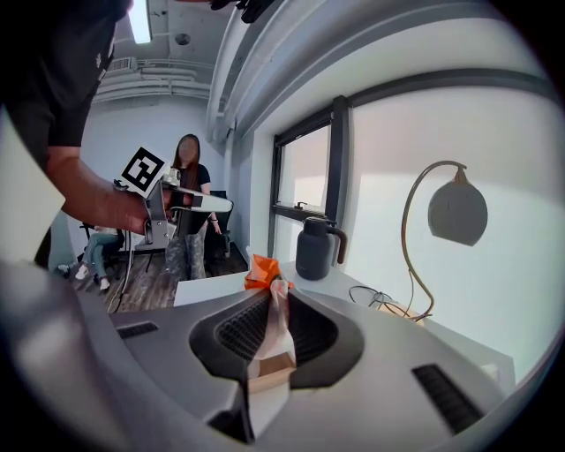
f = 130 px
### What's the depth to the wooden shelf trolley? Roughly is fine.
No wooden shelf trolley in this image.

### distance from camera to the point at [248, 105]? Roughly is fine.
1.10 meters.

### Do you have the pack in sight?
Yep.

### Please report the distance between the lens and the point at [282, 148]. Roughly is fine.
1.40 meters.

